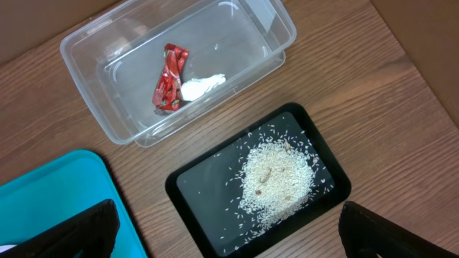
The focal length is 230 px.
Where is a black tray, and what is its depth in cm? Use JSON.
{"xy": [201, 196], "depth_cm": 42.1}
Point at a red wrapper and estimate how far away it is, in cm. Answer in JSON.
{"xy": [166, 96], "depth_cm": 39.8}
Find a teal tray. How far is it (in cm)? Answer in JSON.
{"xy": [59, 189], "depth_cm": 42.3}
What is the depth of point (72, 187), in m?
0.42
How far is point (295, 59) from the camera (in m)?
0.44
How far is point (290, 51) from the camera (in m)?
0.45
